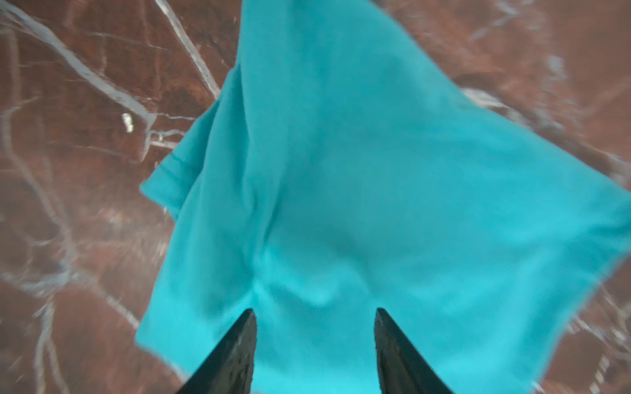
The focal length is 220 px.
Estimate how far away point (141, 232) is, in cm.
12.3
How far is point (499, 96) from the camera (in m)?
0.122
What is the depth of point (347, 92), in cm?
11.6
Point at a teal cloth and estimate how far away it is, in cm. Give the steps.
Location: (342, 153)
Edges: (186, 135), (557, 340)
Span in the image = sqrt((557 - 186)^2 + (340 - 135)^2) = 424 px
Actual span ≈ 25.5 cm
Depth = focal length * actual span / span in the image = 220 * 25.5 / 424 = 13.2 cm
